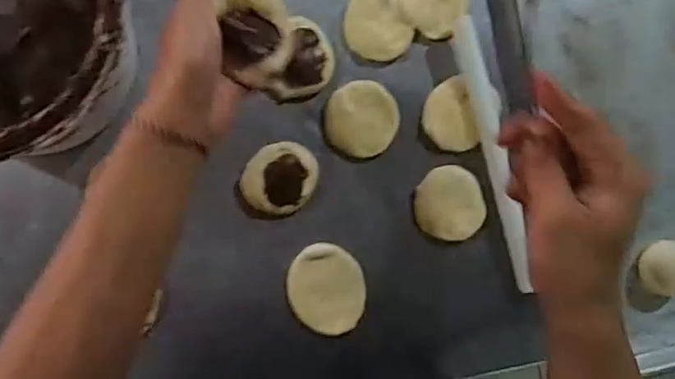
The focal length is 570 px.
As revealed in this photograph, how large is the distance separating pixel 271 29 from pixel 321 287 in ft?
0.863

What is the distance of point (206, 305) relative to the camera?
0.545 metres

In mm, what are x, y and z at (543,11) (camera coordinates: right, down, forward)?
(222, -192, 614)

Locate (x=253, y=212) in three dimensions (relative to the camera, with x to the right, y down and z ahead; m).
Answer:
(-0.085, 0.024, 0.572)

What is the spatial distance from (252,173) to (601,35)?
1.342ft

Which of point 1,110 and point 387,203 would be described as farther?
point 387,203

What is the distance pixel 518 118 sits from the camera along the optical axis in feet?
1.154

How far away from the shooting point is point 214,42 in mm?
386

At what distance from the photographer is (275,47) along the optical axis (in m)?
0.456

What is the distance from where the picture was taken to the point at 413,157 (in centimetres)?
59.9

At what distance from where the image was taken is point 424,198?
1.961ft

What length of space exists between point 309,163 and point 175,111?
233 mm

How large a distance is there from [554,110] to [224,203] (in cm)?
33.6

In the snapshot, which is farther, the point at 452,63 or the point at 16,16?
the point at 452,63

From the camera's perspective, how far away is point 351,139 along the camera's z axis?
583 millimetres

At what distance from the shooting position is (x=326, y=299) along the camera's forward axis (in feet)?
1.901

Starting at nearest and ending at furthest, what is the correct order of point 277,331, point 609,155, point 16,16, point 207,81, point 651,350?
point 609,155
point 207,81
point 16,16
point 277,331
point 651,350

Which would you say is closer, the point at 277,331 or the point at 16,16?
the point at 16,16

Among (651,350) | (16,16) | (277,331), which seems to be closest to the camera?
(16,16)

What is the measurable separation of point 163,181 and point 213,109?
0.201 feet

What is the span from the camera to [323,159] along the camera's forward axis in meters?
0.583

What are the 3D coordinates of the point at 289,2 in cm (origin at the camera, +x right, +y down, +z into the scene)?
(-5.0, -19.5, 59.2)

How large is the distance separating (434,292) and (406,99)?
206mm
